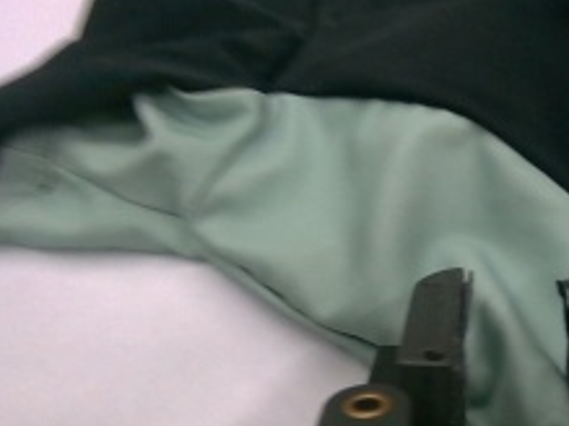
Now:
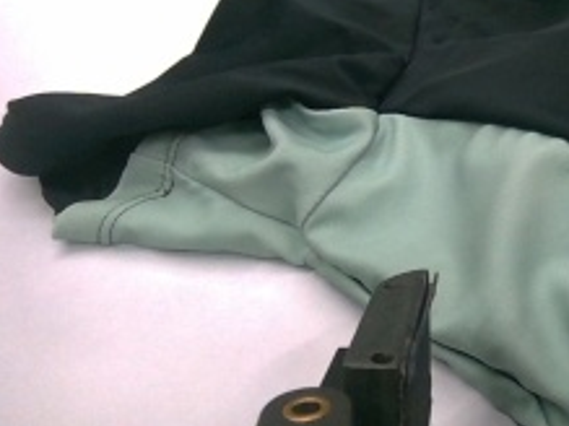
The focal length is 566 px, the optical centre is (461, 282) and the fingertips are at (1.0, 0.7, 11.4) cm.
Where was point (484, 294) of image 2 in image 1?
[370, 276]
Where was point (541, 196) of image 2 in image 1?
[430, 171]
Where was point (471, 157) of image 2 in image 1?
[360, 135]
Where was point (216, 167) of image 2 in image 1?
[94, 159]
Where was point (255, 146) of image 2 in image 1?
[133, 135]
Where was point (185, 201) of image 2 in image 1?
[64, 197]
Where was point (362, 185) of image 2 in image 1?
[249, 171]
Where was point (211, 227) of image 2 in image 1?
[93, 223]
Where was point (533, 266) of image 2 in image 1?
[423, 244]
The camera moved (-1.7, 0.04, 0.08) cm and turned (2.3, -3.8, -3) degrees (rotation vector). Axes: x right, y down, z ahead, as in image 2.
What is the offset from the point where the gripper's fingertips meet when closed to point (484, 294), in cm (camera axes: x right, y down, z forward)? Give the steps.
Match in image 1: (370, 276)
Lens distortion: small
With the camera's turn undone = (370, 276) rotated by (-2.3, 3.8, 3) degrees = (408, 295)
Parallax in x = 408 − 484 = -76 px
Pixels from centre = 408 − 461 = -53 px
Depth = (focal length × move right − pixels from centre × move ahead) ÷ parallax = (566 × (-1.7) − (-53) × 0.08) ÷ (-76) = (-962.2 − (-4.24)) ÷ (-76) = -957.96 ÷ (-76) = 12.6 cm
Right of the camera = (x − centre x) × depth ÷ focal length = (484 − 461) × 12.6 ÷ 566 = 0.5 cm
Down from the camera = (y − centre y) × depth ÷ focal length = (294 − 282) × 12.6 ÷ 566 = 0.3 cm
From the fingertips = (right, down, depth) − fingertips = (0.5, 0.3, 12.6) − (1.0, 0.7, 11.4) = (-0.5, -0.4, 1.2) cm
Is that point where the fingertips would close? maybe
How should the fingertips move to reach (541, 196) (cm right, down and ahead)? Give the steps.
Match in image 1: (430, 171)
Lens distortion: small
With the camera's turn undone = (430, 171) rotated by (-2.3, 3.8, 3) degrees = (473, 194)
Parallax in x = 473 − 541 = -68 px
Pixels from centre = 473 − 461 = 12 px
Depth = (focal length × move right − pixels from centre × move ahead) ÷ parallax = (566 × (-1.7) − 12 × 0.08) ÷ (-68) = (-962.2 − 0.96) ÷ (-68) = -963.16 ÷ (-68) = 14.2 cm
Right of the camera = (x − centre x) × depth ÷ focal length = (541 − 461) × 14.2 ÷ 566 = 2.0 cm
Down from the camera = (y − centre y) × depth ÷ focal length = (196 − 282) × 14.2 ÷ 566 = -2.2 cm
From the fingertips = (right, down, depth) − fingertips = (2.0, -2.2, 14.2) − (1.0, 0.7, 11.4) = (1.0, -2.9, 2.8) cm
Is that point where the fingertips would close? no
